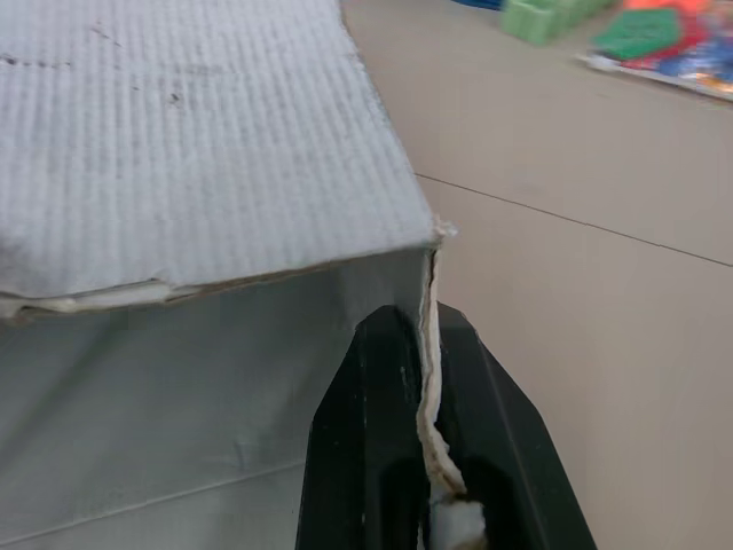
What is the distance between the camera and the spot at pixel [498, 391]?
65 millimeters
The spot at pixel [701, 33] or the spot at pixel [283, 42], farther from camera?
the spot at pixel [701, 33]
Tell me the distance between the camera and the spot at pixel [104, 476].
105 millimeters
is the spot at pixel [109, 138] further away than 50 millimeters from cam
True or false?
true
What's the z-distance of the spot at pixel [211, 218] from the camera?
62 millimeters
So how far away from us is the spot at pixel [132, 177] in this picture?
65 millimeters
